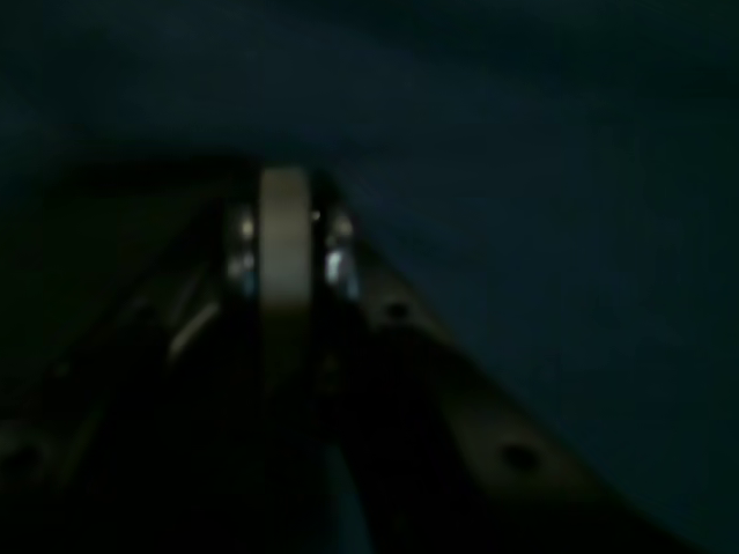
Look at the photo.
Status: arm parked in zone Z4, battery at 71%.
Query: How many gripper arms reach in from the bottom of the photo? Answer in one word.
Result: Two
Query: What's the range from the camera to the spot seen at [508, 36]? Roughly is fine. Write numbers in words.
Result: Fourteen centimetres
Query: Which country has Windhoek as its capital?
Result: Namibia
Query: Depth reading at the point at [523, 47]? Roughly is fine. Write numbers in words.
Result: Fourteen centimetres
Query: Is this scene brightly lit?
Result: No, the scene is very dark.
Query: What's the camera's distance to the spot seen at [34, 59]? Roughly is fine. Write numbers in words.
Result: Eleven centimetres
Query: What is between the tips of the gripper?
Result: A pale upright strip
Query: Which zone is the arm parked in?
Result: Zone Z4
